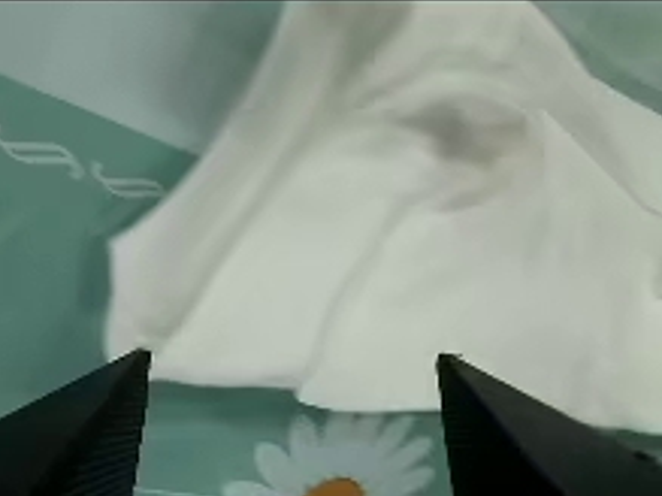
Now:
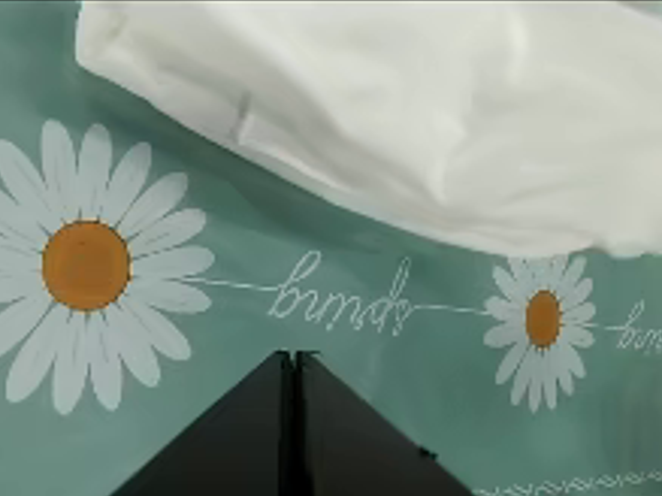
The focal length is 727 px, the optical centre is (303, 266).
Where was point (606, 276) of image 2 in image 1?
out of view
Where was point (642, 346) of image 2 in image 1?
out of view
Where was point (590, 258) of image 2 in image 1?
out of view
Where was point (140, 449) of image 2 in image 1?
out of view
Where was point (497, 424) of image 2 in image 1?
out of view
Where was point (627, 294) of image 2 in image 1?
out of view
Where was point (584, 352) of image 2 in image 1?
out of view
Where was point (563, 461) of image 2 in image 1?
out of view
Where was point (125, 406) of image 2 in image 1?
out of view
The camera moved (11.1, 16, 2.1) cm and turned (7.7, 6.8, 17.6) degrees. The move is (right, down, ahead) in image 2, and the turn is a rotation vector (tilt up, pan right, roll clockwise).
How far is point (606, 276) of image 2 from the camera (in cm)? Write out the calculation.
Match in image 1: out of view, so can't triangulate
Depth ≈ 53.4 cm
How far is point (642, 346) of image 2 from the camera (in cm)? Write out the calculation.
Match in image 1: out of view, so can't triangulate
Depth ≈ 56.4 cm
